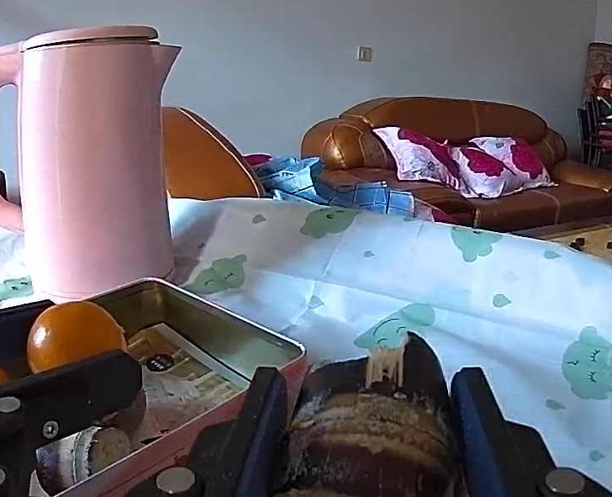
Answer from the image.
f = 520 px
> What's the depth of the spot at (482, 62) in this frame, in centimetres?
about 334cm
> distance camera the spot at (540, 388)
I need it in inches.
about 12in
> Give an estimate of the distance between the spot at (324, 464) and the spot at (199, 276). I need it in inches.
about 16in
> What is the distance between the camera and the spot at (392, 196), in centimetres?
about 166cm
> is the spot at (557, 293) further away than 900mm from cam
nope
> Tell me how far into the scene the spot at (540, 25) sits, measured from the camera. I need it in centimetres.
about 354cm
